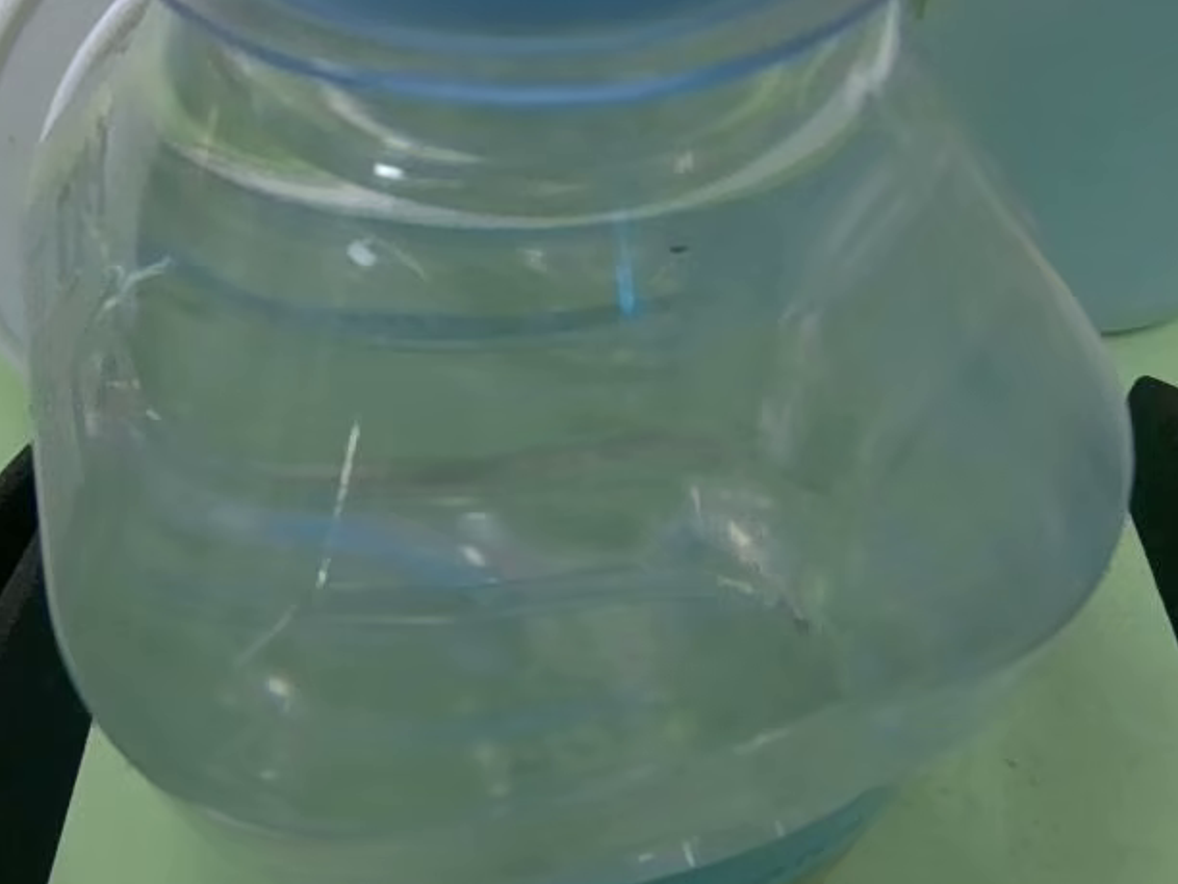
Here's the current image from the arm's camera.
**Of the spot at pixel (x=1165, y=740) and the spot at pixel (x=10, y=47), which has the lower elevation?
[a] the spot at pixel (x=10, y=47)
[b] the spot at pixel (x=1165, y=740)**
[b] the spot at pixel (x=1165, y=740)

